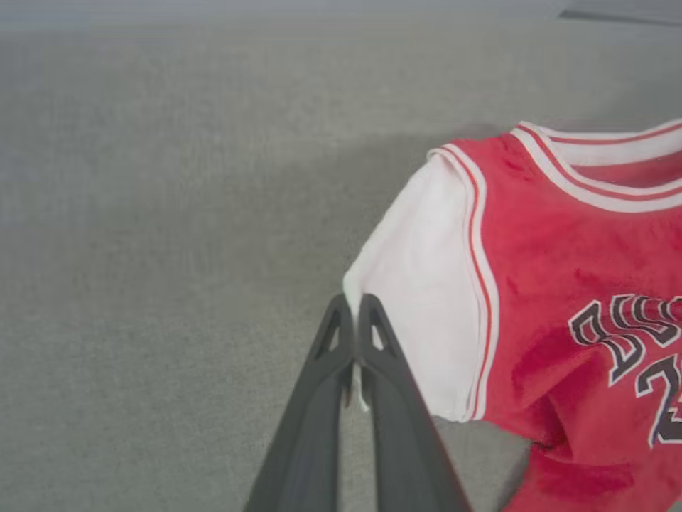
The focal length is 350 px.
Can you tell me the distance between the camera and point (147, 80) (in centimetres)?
21.9

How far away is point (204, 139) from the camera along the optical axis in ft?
0.723

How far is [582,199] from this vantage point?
0.205 meters

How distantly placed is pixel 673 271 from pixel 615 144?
9.8 centimetres

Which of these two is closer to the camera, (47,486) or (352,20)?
(47,486)

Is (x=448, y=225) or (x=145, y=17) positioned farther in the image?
(x=145, y=17)

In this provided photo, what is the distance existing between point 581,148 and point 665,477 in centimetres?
24.3

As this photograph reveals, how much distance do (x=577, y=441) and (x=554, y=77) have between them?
27.7cm

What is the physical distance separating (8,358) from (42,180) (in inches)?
4.00

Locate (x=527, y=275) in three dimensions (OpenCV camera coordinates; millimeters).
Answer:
(111, 12, 205)

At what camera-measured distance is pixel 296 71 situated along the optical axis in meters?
0.236

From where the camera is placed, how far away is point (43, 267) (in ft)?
0.663

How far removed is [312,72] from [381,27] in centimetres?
7.1

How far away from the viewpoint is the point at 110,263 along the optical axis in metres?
0.207

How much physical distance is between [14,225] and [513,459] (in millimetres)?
352

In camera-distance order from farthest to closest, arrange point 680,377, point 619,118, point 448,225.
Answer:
point 619,118, point 680,377, point 448,225

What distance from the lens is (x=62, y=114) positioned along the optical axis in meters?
0.210

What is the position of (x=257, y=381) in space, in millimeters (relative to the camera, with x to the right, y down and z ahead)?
(-50, 75, 213)

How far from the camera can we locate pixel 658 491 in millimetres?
231

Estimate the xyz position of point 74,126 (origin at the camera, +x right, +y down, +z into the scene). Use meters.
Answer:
(-0.159, -0.078, 0.211)

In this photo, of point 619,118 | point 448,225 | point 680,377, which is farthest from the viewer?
point 619,118

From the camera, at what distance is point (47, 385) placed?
199mm

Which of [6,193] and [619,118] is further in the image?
[619,118]
